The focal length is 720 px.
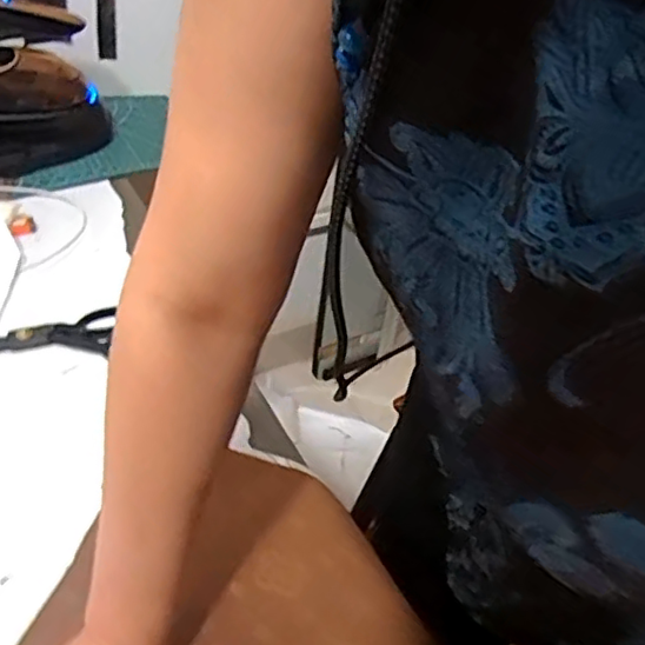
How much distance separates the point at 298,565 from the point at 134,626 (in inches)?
5.53

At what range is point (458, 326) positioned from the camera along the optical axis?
0.256 m

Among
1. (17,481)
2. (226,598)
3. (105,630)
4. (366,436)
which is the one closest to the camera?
(105,630)

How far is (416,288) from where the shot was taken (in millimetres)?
271

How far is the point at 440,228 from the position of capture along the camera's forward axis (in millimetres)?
245

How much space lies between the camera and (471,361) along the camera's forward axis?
0.827 feet

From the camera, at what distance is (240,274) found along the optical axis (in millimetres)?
345

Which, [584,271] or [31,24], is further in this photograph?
[31,24]

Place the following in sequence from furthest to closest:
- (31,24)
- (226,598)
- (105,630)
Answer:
(31,24) → (226,598) → (105,630)

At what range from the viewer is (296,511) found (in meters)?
0.574

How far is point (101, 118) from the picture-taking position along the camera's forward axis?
0.943 m

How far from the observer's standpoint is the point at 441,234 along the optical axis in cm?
24.6

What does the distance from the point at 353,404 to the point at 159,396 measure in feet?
3.695

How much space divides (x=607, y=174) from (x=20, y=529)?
1.892 ft

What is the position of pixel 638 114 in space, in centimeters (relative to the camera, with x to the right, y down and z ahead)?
(6.7, -4.5, 16.3)

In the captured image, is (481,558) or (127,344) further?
(481,558)

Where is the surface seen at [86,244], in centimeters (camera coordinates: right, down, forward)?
(-26.7, -8.9, 78.9)

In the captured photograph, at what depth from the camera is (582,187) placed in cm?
18.0

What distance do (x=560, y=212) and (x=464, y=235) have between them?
54 mm

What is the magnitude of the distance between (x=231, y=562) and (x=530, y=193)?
0.475 m

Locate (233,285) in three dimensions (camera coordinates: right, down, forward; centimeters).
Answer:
(-4.4, -1.8, 34.8)

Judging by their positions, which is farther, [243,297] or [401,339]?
[401,339]

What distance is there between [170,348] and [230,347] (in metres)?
0.033
